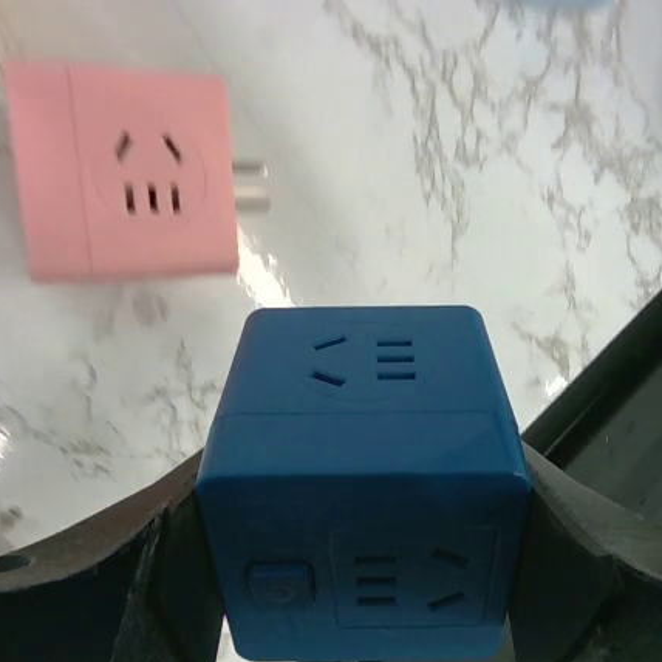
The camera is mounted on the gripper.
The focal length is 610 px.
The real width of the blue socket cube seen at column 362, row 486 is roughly 2.2 inches.
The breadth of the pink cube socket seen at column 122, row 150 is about 2.3 inches.
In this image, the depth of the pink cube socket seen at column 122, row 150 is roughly 6.7 inches.
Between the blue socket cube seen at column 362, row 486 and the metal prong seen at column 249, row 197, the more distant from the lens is the metal prong.
